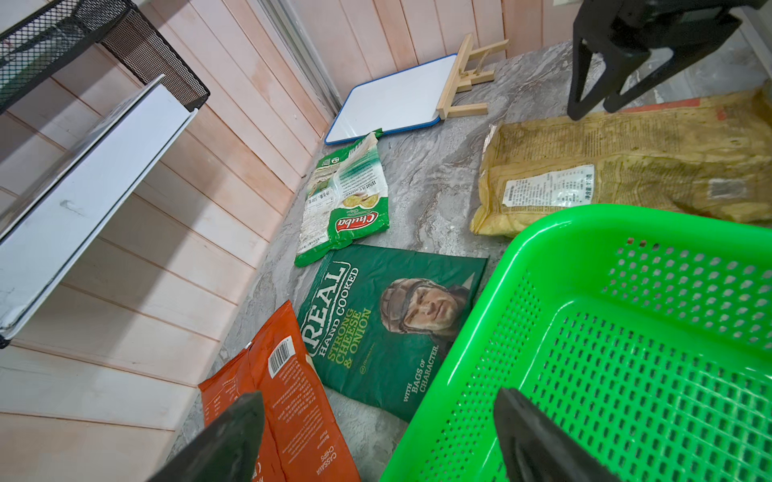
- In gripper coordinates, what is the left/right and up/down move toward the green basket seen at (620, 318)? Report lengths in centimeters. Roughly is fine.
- To line the gripper up with the green basket seen at (620, 318) in its own frame, it should move 22 centimeters to the right and 8 centimeters down.
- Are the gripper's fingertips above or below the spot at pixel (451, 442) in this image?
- The gripper's fingertips appear above the spot at pixel (451, 442) in the image.
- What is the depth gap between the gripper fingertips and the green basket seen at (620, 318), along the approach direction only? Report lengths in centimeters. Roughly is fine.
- That'd be 13 centimeters.
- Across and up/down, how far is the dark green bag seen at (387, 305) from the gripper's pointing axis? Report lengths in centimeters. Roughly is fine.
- Shift 1 centimeter to the right and 13 centimeters down.
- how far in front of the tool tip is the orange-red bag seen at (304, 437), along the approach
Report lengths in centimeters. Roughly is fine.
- About 12 centimeters.
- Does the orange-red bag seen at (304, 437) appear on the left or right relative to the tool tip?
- left
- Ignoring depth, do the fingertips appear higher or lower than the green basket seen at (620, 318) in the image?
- The fingertips are lower in the image.
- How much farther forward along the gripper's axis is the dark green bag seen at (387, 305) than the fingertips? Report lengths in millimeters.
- Around 216 millimeters to go.
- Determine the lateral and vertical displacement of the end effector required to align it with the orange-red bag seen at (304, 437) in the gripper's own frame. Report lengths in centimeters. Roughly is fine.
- The in-plane displacement from the gripper axis to the orange-red bag seen at (304, 437) amounts to 8 centimeters to the left and 23 centimeters down.
